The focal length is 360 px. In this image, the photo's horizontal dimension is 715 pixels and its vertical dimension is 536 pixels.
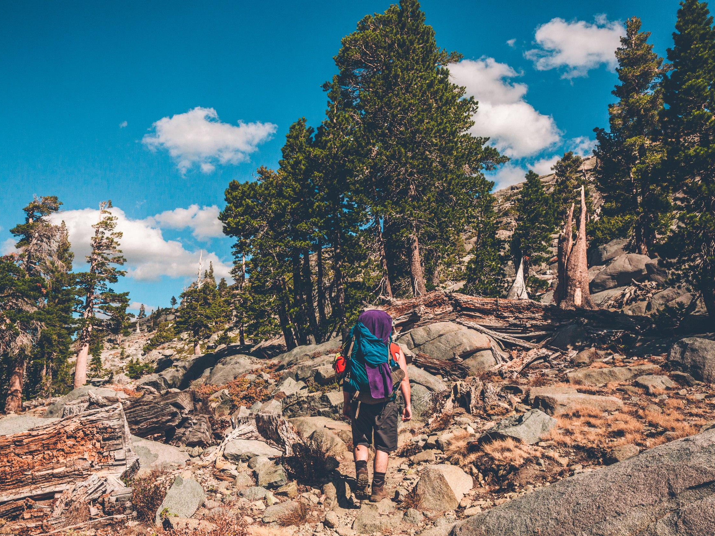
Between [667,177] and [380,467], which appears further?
[667,177]

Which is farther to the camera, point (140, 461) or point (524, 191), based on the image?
point (524, 191)

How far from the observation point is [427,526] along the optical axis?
4.29m

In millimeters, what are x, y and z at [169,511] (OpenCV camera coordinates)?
(-2383, 3105, 4642)

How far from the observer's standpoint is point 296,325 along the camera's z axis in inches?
986

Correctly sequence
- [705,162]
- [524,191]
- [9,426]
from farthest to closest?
1. [524,191]
2. [705,162]
3. [9,426]

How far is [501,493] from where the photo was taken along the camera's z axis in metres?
4.72

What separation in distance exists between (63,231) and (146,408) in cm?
2832

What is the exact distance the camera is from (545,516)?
3279 millimetres

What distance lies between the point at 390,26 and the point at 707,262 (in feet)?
63.1

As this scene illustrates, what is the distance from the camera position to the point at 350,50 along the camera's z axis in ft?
69.4

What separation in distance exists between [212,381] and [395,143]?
1656cm

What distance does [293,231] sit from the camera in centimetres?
2353

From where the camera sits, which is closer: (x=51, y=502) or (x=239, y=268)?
(x=51, y=502)

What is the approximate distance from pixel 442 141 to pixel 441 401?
565 inches

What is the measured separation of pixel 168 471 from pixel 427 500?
4.44m

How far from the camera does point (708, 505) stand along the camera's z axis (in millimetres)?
2503

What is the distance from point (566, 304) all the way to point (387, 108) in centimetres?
1293

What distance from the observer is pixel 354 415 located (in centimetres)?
501

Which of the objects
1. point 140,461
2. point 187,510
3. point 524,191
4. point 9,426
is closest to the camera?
point 187,510

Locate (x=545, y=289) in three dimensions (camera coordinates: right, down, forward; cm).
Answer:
(1359, 158, 2547)

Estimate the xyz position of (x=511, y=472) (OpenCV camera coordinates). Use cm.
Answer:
(220, 291, 504)

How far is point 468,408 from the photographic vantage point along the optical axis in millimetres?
8492
